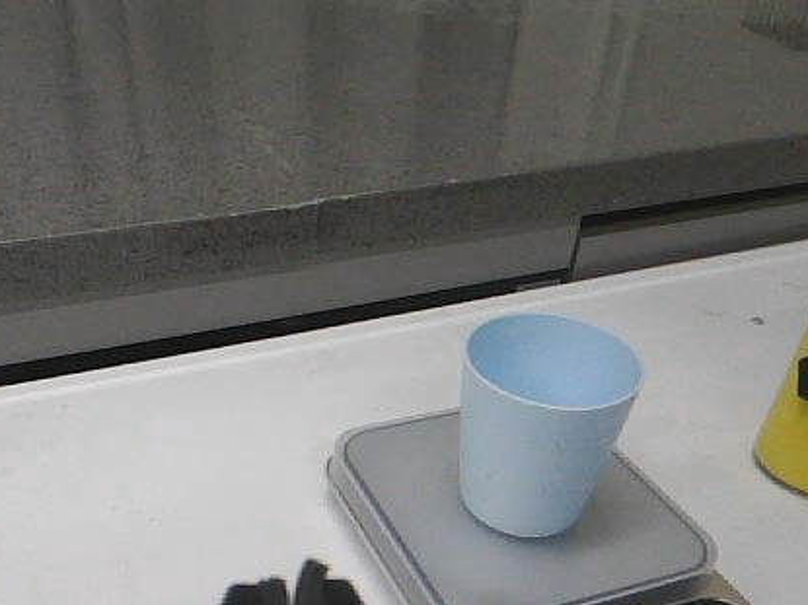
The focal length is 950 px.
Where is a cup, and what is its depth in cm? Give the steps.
Pixel: (551, 380)
Endpoints: (542, 535), (555, 316)
Size in pixels = sqrt((555 - 542)^2 + (535 - 316)^2) = 219 px
Real size ≈ 10.0 cm
Distance = focal length * real size / size in pixels = 950 * 10.0 / 219 = 43.4 cm
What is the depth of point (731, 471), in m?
0.538
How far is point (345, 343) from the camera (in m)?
0.640
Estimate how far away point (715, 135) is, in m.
0.703
